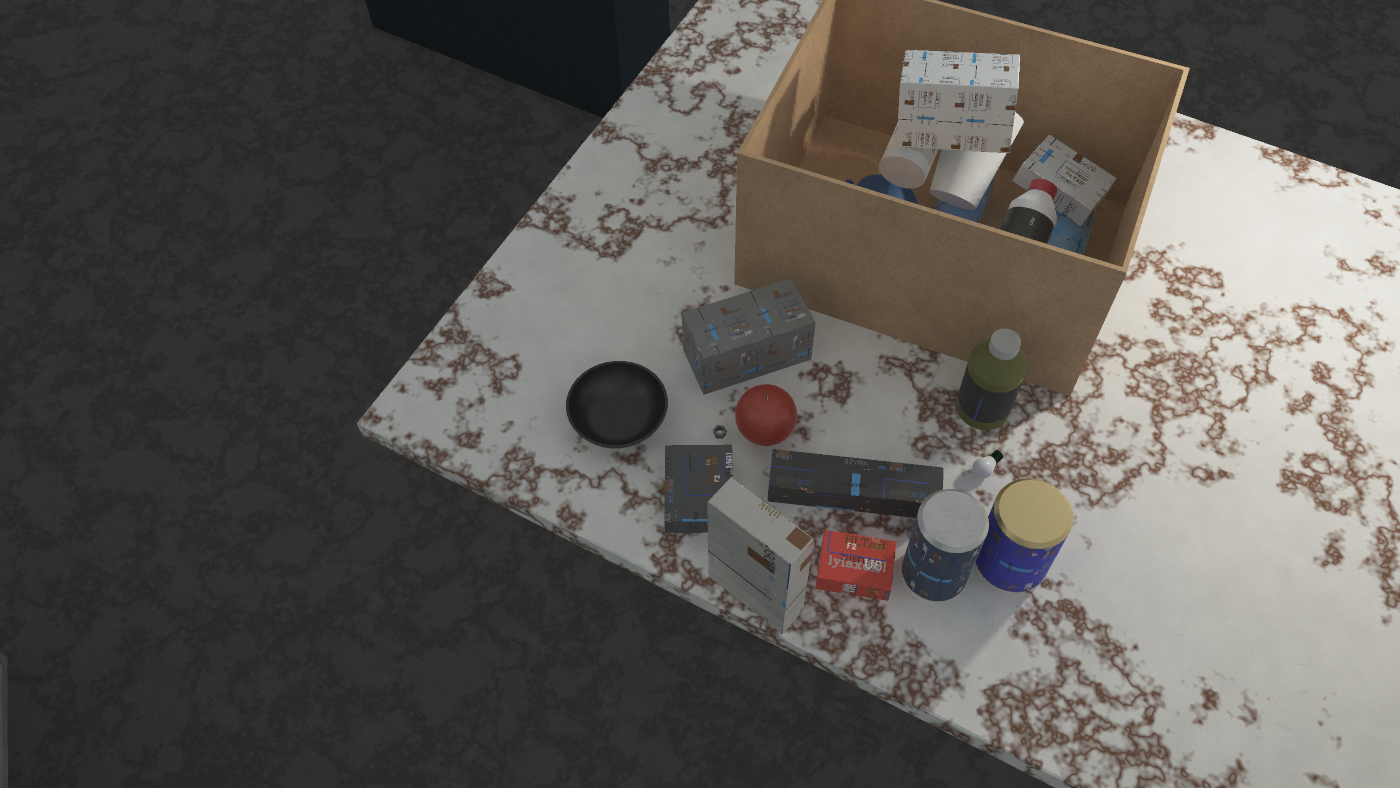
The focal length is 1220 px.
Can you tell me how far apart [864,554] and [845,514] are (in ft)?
0.216

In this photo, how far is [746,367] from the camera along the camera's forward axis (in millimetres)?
1338

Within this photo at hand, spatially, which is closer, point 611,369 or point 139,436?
point 611,369

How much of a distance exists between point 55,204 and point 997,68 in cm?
213.7

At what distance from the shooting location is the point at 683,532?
1261 millimetres

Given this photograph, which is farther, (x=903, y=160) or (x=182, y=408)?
(x=182, y=408)

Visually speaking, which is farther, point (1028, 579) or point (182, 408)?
point (182, 408)

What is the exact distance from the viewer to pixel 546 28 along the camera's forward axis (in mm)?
2569

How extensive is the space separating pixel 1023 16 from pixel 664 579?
2116 mm

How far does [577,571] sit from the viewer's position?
2131 mm

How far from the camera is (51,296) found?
246.5cm

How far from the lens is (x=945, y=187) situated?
137.2cm

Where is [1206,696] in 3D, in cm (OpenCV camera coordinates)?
(48.3, 28.8, 116.5)

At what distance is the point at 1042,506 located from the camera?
1152 millimetres

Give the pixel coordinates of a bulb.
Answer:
(986, 464)

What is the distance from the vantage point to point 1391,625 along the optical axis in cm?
120.1

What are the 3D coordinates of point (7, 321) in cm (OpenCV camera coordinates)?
(-137.9, -14.4, 243.3)

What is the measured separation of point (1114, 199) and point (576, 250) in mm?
657
